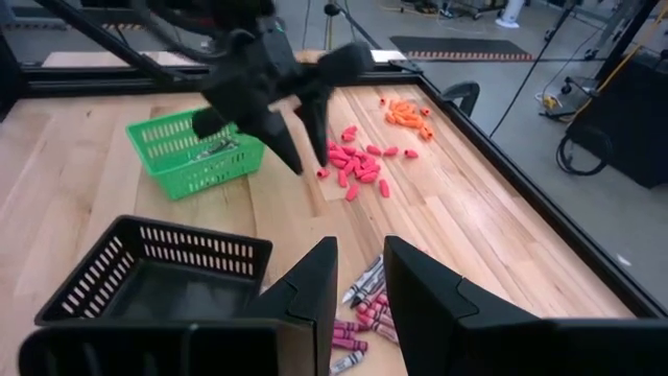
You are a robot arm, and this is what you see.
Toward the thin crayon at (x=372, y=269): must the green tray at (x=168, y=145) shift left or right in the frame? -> Right
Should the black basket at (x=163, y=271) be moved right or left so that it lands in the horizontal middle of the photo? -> Right
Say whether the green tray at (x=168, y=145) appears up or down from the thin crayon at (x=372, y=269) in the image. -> Up
